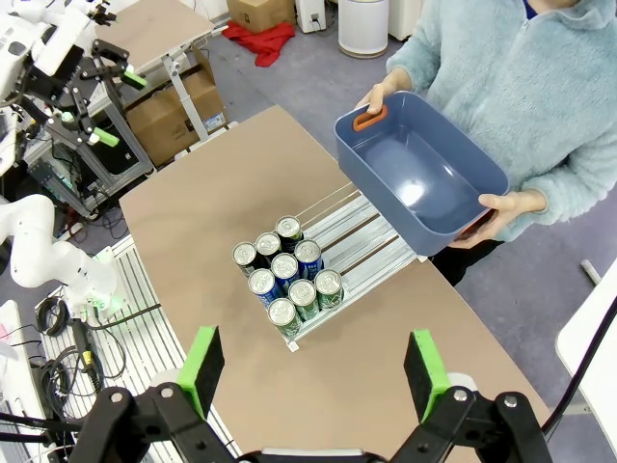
From where this photo was taken, how far away is pixel (x=328, y=143) in meters? Answer in JSON.
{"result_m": 2.12}

From pixel (x=327, y=280), how far is pixel (x=229, y=124) in meters? Answer in JSON.
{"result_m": 1.92}

Which one is closer to the lens, pixel (x=22, y=117) or pixel (x=327, y=280), in this image? Answer in JSON.
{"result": "pixel (x=327, y=280)"}

Camera-to-pixel (x=263, y=79) range in meters? Answer in JSON.
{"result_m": 2.46}

Which is closest to the camera between pixel (x=490, y=139) and pixel (x=372, y=59)? Answer in JSON.
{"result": "pixel (x=490, y=139)"}

what is distance of pixel (x=229, y=124) to the camera
Measure in meters. Answer in JSON.
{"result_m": 2.26}

